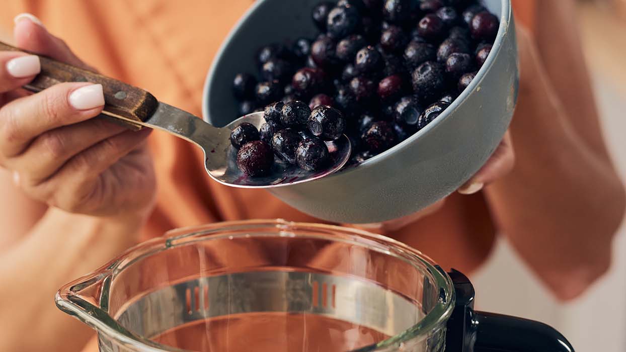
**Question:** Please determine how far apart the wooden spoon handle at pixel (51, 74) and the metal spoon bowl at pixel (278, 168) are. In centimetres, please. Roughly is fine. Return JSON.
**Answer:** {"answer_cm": 12}

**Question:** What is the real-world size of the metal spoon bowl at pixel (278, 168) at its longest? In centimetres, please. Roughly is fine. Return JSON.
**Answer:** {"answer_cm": 6}

